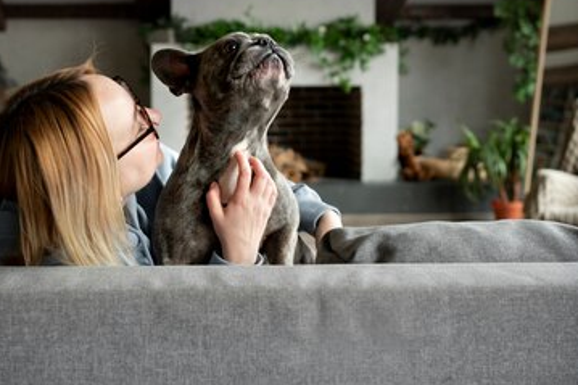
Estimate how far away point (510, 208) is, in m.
5.543
